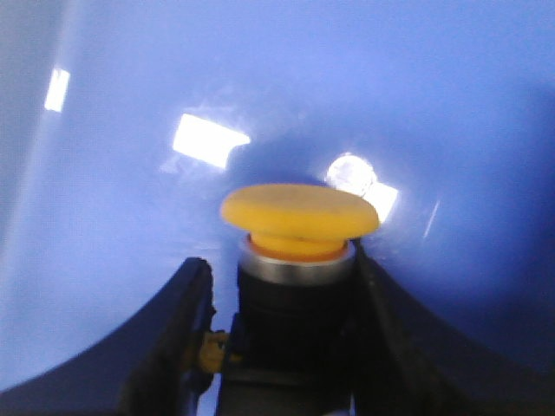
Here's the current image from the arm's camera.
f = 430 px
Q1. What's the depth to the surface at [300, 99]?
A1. 13.2 cm

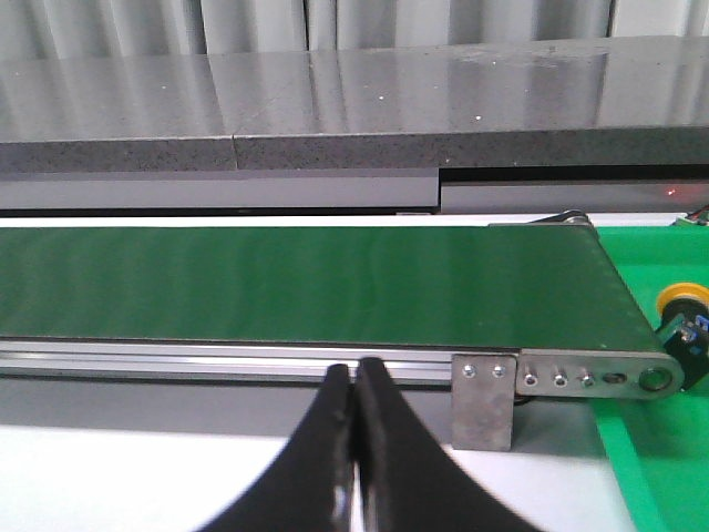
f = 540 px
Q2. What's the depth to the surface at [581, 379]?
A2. 27.8 cm

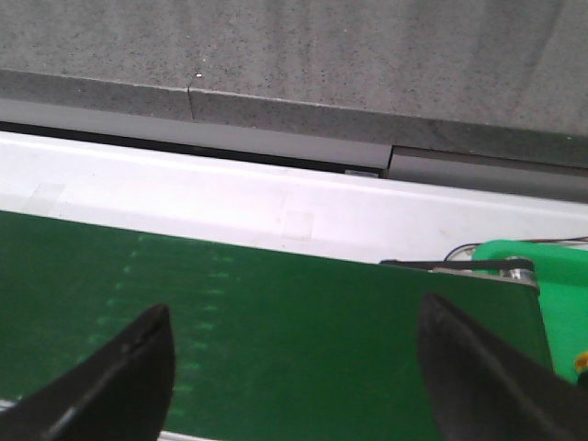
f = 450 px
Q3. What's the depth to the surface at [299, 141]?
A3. 50.3 cm

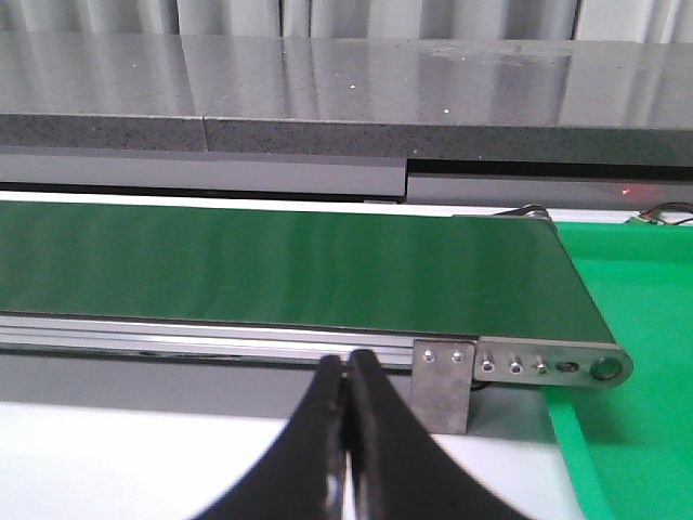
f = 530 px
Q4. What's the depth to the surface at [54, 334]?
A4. 31.3 cm

